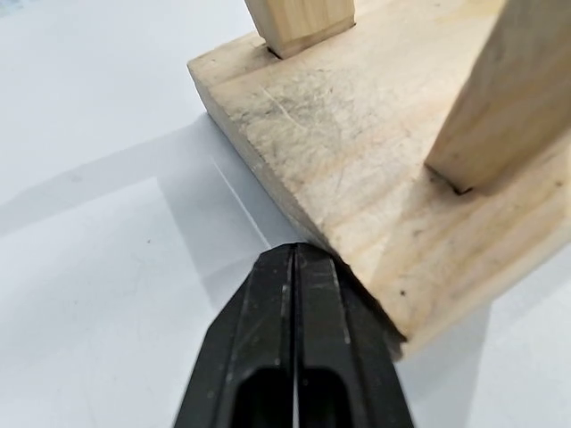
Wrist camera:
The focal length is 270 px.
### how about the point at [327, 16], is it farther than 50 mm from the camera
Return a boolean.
True

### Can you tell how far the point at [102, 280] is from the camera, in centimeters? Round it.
Approximately 11 cm.

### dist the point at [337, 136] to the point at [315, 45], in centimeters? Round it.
Approximately 6 cm.

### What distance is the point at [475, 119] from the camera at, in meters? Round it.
Approximately 0.07 m.

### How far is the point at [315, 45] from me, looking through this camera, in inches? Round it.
Approximately 5 in.

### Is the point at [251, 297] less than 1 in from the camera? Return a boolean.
False

